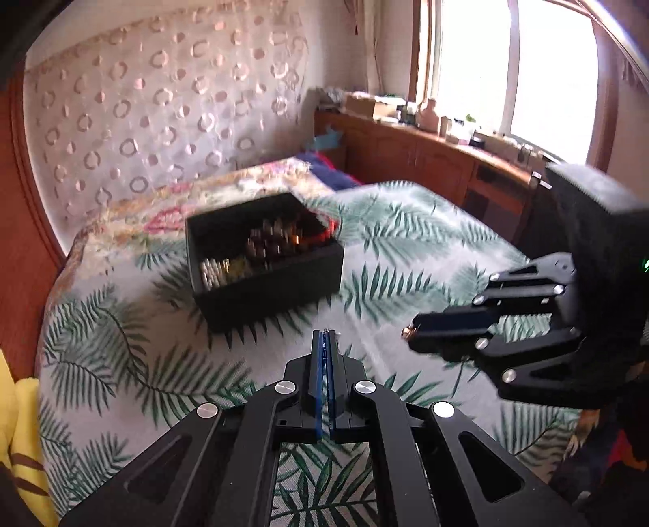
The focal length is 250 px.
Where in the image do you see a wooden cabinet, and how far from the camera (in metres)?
(426, 150), 1.233 metres

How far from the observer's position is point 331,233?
0.218 m

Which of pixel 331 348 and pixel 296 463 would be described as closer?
pixel 331 348

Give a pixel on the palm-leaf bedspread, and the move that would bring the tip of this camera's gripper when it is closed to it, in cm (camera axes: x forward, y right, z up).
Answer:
(406, 243), offset (17.9, 10.7, 7.8)

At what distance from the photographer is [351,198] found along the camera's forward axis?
0.394 meters

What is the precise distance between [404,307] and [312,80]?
7.412 feet

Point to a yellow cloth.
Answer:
[20,426]

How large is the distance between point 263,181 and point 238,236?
39.70 inches

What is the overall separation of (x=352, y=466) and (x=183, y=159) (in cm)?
209.5

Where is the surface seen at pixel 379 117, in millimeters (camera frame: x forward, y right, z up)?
(1466, 385, 1114)

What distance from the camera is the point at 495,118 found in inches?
44.31

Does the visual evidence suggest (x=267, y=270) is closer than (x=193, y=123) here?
Yes

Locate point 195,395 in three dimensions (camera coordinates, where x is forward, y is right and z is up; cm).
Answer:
(16.1, -10.1, -9.4)

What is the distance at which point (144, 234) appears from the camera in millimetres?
811

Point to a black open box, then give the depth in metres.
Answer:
(264, 259), 0.227 metres

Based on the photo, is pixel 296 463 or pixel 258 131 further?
pixel 258 131

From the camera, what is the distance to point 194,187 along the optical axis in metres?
1.137

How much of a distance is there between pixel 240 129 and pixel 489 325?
210.9cm

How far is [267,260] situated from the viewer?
0.745 feet

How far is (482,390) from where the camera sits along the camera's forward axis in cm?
16.5

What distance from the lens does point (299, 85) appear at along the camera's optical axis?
1.648 metres
